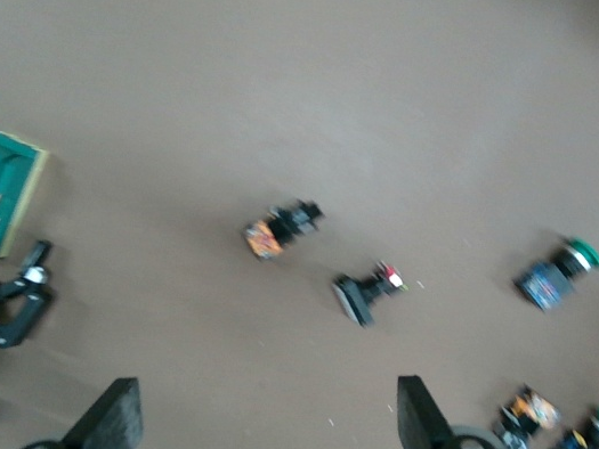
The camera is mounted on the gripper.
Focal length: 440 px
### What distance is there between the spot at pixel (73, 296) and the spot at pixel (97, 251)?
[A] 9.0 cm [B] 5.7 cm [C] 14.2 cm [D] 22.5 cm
B

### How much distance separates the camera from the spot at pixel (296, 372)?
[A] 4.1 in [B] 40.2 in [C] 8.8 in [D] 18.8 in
D

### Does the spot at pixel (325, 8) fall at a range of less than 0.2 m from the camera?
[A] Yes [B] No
B

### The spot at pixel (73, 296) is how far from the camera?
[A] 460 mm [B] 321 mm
A

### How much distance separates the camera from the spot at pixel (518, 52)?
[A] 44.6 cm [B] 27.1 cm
A

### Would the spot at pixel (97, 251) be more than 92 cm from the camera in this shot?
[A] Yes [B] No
B

